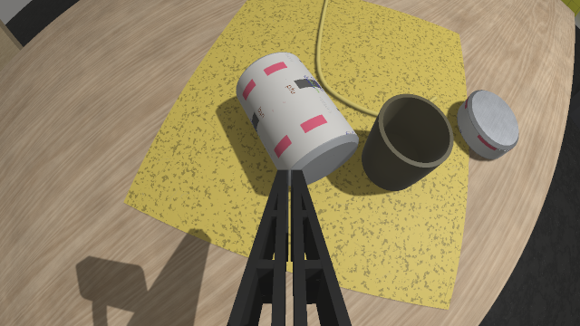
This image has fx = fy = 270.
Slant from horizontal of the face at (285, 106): 18°
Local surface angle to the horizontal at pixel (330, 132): 10°
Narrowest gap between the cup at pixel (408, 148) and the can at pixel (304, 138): 11 millimetres
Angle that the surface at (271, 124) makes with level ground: 48°
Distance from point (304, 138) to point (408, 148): 134 millimetres
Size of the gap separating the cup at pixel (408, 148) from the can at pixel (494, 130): 70 millimetres
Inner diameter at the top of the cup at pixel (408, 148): 63 millimetres
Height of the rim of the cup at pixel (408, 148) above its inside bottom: 63 millimetres
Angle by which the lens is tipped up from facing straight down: 23°
